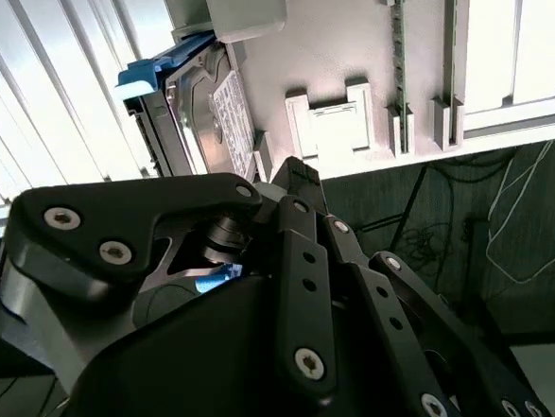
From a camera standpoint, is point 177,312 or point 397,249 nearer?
point 177,312

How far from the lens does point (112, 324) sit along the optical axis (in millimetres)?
70

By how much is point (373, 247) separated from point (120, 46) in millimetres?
1207

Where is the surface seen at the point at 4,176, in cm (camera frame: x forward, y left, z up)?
(35.6, 26.6, 3.1)

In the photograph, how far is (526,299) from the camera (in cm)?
148.1

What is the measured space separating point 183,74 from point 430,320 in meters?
0.144

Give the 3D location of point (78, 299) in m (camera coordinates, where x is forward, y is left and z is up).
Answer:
(0.068, 0.037, -0.017)

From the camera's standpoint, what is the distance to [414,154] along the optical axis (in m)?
0.318

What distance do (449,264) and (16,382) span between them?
2.162 metres

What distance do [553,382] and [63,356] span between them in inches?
75.01

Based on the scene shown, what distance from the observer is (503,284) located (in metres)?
1.444

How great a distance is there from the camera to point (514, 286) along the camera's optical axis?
144.6 cm

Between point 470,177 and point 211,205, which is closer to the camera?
point 211,205

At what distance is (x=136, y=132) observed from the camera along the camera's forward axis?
32.7cm

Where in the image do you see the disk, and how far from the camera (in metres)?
(220,117), 0.213 metres

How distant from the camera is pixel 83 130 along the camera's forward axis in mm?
328

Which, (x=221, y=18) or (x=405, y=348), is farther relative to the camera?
(x=221, y=18)

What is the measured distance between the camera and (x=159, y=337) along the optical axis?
63 millimetres
